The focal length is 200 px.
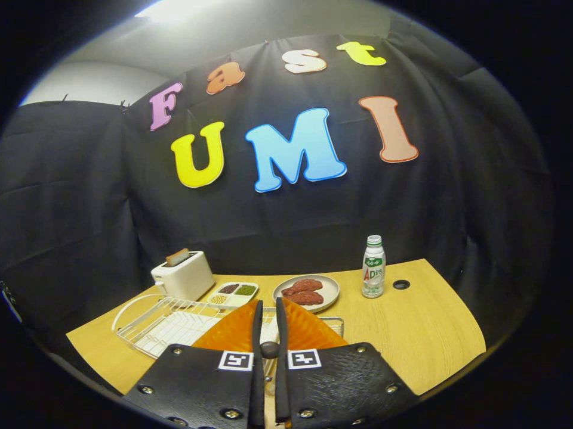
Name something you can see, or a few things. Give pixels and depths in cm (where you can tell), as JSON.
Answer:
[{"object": "orange plate", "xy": [234, 333], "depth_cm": 8.1}, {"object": "wooden table", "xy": [419, 333]}, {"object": "white wire dish rack", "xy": [163, 322]}]

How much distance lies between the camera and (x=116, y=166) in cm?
72.6

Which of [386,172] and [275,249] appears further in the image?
[275,249]

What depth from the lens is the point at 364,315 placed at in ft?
1.226

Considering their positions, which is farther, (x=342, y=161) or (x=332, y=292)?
(x=342, y=161)

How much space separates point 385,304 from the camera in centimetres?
39.3

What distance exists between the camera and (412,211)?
1.905 feet

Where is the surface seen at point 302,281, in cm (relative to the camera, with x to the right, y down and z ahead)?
(5.2, 23.8, 57.5)

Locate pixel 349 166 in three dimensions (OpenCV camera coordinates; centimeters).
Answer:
(20.9, -18.1, 60.4)

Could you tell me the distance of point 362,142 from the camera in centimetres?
57.8

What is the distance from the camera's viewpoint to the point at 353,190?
0.617m

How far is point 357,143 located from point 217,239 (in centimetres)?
68.3

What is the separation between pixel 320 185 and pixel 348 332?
0.507 metres

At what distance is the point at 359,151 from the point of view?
1.925 feet

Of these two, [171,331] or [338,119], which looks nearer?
[171,331]

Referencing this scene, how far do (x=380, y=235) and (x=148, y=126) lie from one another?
1282mm

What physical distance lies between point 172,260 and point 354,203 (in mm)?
644

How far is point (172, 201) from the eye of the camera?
804mm
